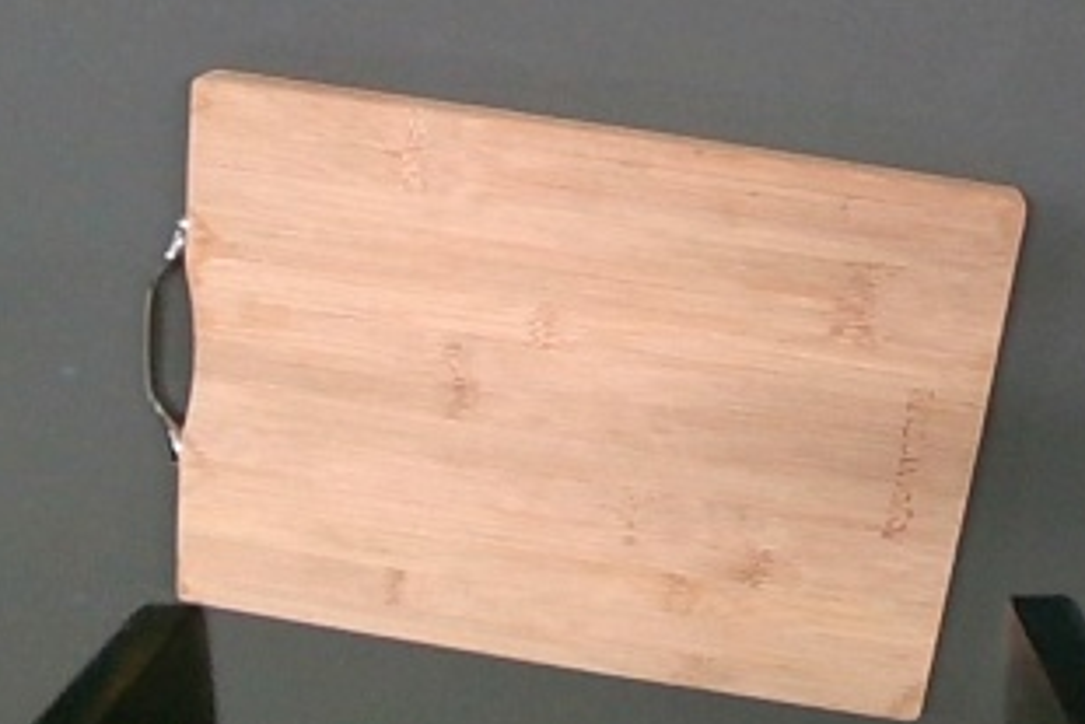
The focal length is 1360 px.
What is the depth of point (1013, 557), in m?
0.570
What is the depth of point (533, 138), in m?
0.529
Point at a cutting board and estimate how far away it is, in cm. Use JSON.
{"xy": [575, 396], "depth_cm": 55.5}
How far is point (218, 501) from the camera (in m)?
0.582
